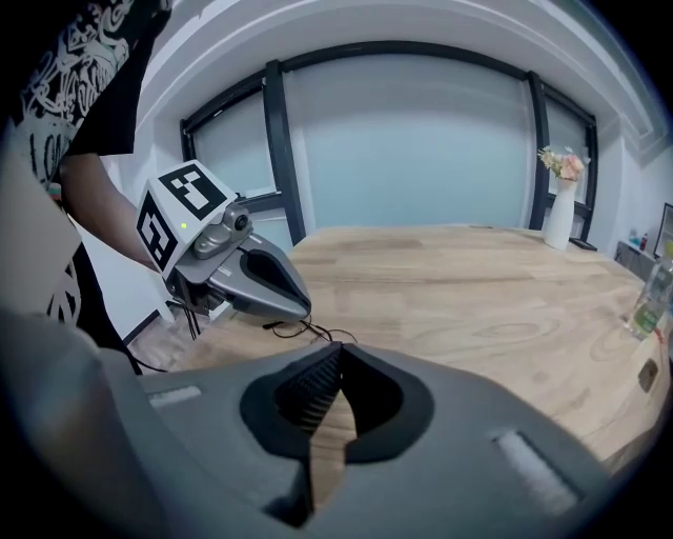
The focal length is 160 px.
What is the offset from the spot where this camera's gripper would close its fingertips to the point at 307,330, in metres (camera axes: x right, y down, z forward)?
(-0.033, 0.032, 0.089)

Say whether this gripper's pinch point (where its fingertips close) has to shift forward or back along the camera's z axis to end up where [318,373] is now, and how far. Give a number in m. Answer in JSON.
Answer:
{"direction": "back", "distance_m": 0.034}

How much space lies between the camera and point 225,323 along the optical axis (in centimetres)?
21.2

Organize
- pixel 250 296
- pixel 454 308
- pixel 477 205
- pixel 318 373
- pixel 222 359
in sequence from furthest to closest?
pixel 477 205 > pixel 454 308 > pixel 222 359 > pixel 250 296 > pixel 318 373

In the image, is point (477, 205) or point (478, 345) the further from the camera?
point (477, 205)

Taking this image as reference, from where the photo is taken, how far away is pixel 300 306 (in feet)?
0.54

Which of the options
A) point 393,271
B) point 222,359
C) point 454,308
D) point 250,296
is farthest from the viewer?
point 393,271

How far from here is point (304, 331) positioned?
0.19 metres

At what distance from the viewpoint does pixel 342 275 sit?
31.1 cm

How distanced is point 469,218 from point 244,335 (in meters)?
1.30

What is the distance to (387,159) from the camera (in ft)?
2.74

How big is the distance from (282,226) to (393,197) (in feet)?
2.60

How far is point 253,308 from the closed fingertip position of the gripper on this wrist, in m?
0.08

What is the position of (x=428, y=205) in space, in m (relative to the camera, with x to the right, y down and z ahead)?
(0.576, -0.376, 0.906)

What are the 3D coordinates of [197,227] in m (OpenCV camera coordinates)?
(-0.109, -0.028, 0.097)

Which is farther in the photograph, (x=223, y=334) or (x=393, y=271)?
(x=393, y=271)

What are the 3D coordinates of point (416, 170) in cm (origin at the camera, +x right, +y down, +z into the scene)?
(47.6, -57.4, 82.7)

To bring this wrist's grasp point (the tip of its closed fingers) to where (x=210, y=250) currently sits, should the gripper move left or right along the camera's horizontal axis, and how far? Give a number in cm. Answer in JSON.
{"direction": "left", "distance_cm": 10.6}

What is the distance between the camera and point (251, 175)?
995mm

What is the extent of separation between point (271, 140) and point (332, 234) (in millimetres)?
781

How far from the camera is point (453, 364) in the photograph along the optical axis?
4.94 inches

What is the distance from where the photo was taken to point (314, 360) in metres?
0.08

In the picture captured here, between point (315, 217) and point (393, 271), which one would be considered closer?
point (393, 271)

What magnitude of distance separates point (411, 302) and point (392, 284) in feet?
0.17

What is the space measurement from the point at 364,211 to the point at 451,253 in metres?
0.74

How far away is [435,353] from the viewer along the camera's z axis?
14.2cm

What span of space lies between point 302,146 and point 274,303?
43.25 inches
